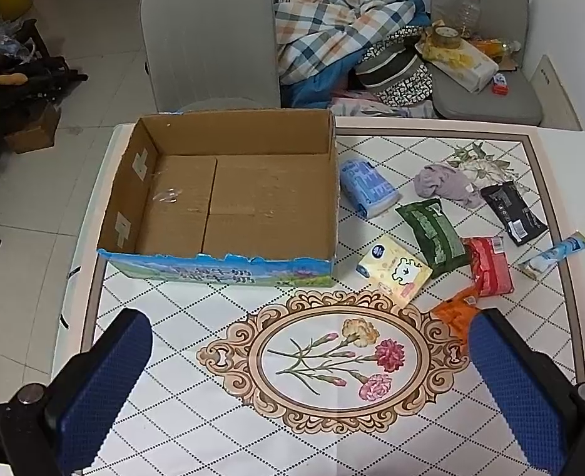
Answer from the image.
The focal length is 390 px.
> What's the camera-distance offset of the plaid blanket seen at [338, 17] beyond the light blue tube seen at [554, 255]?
approximately 522 millimeters
